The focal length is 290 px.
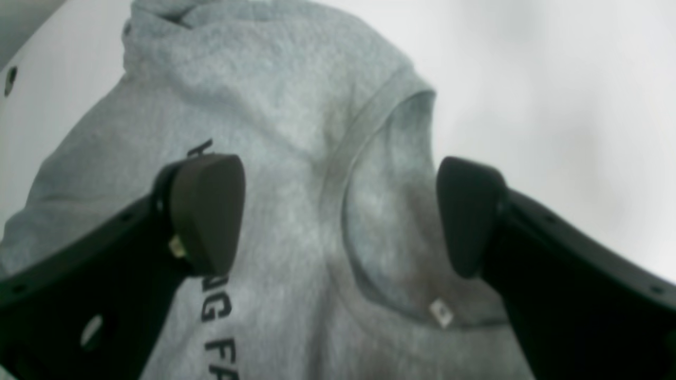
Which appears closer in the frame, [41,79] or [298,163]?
[298,163]

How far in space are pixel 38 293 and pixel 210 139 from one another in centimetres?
24.2

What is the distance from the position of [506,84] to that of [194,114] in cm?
26.7

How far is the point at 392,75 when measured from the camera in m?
0.21

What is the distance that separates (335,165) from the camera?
213 mm

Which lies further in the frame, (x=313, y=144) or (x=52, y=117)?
(x=52, y=117)

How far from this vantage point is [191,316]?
0.24 metres

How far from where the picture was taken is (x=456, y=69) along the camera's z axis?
194mm

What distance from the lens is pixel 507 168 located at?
0.566ft

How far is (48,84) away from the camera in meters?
0.44

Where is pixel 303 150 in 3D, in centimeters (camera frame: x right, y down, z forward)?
(-2.7, -3.1, 22.5)

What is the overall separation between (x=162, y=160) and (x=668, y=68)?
0.36m

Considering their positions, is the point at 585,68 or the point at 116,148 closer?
the point at 585,68

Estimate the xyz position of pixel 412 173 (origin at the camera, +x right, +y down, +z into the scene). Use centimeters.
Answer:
(4.9, -1.1, 19.0)

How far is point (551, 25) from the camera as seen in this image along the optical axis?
176 mm

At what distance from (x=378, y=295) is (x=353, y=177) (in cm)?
8.1

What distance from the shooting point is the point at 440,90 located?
7.72 inches
